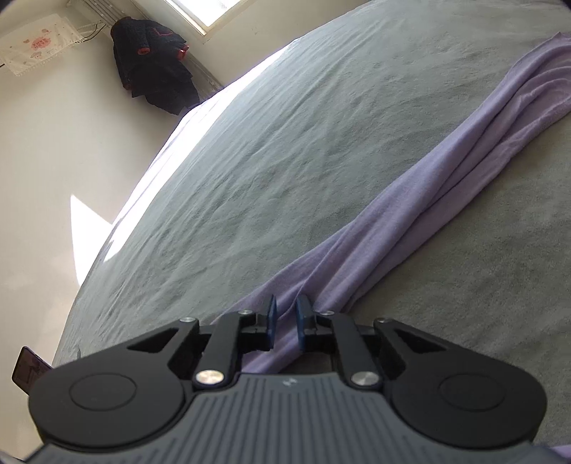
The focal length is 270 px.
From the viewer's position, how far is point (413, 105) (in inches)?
8.73

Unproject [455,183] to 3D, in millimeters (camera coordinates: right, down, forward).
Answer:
(93, -30, 124)

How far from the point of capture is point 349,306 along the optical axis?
0.133 metres

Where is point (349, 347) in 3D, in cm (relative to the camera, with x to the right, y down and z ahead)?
(1.8, 3.2, 7.2)

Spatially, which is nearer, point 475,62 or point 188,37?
point 475,62

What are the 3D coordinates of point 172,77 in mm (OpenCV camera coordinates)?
(-956, -1329, 1765)

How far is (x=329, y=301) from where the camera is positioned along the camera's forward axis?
13.5 centimetres

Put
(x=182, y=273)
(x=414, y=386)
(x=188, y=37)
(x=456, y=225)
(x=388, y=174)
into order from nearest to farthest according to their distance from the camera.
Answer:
(x=414, y=386) < (x=456, y=225) < (x=388, y=174) < (x=182, y=273) < (x=188, y=37)

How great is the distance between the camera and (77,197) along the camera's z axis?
130.3cm

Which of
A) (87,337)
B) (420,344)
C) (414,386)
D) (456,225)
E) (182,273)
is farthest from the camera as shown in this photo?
(87,337)

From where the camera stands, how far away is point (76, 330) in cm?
57.7

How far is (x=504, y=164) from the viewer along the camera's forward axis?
0.117m

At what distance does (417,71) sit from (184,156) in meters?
0.701

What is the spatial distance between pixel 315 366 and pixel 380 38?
0.580m

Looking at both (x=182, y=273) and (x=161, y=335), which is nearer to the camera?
(x=161, y=335)

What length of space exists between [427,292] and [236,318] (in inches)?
3.92

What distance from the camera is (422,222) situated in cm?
12.8

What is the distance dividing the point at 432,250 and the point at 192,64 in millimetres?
2651

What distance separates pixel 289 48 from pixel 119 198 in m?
1.447

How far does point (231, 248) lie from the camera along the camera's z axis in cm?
27.2

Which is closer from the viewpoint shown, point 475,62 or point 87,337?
point 475,62

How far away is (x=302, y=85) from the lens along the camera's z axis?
46.5cm

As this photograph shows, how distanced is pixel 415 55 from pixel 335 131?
19.2 centimetres
